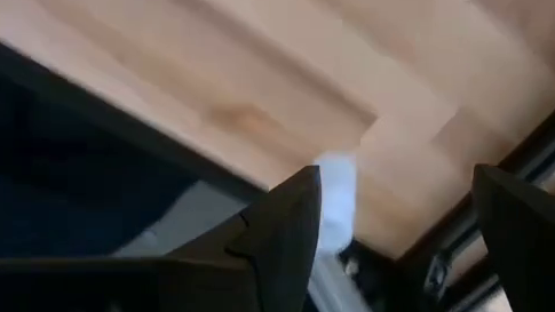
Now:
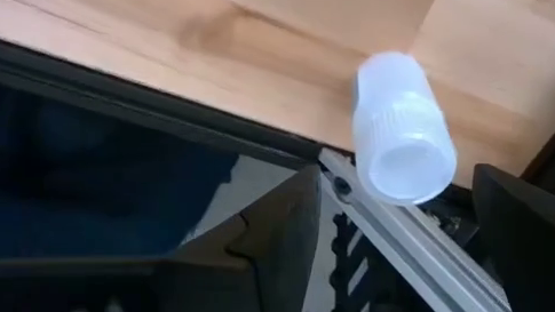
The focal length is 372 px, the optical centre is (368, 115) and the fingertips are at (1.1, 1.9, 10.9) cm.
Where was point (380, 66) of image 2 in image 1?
[329, 161]
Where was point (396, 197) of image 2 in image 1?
[323, 243]
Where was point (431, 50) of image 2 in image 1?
[365, 157]
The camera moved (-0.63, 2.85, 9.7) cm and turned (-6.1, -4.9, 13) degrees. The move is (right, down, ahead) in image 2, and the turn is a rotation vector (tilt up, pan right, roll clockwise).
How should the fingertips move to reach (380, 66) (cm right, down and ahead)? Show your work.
Same point in image 1: (329, 161)
Lens distortion: small
With the camera's turn undone = (329, 161) rotated by (6.1, 4.9, -13) degrees = (368, 125)
Shift in y = 125 − 66 = 59 px
Pixels from centre = 125 − 115 = 10 px
Depth = (focal length × move down − pixels from centre × move ahead) / shift = (372 × 2.85 − 10 × 9.7) / 59 = (1060.2 − 97) / 59 = 963.2 / 59 = 16.3 cm
Right of the camera = (x − centre x) × depth / focal length = (380 − 368) × 16.3 / 372 = 0.5 cm
Down from the camera = (y − centre y) × depth / focal length = (66 − 115) × 16.3 / 372 = -2.1 cm
From the fingertips = (right, down, depth) − fingertips = (0.5, -2.1, 16.3) − (1.1, 1.9, 10.9) = (-0.6, -4.0, 5.4) cm
Between the fingers? no
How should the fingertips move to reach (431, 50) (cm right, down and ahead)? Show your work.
Same point in image 1: (365, 157)
Lens distortion: small
With the camera's turn undone = (365, 157) rotated by (6.1, 4.9, -13) degrees = (402, 114)
Shift in y = 114 − 50 = 64 px
Pixels from centre = 114 − 115 = -1 px
Depth = (focal length × move down − pixels from centre × move ahead) / shift = (372 × 2.85 − (-1) × 9.7) / 64 = (1060.2 − (-9.7)) / 64 = 1069.9 / 64 = 16.7 cm
Right of the camera = (x − centre x) × depth / focal length = (431 − 368) × 16.7 / 372 = 2.8 cm
Down from the camera = (y − centre y) × depth / focal length = (50 − 115) × 16.7 / 372 = -2.9 cm
From the fingertips = (right, down, depth) − fingertips = (2.8, -2.9, 16.7) − (1.1, 1.9, 10.9) = (1.7, -4.8, 5.8) cm
Between the fingers? no
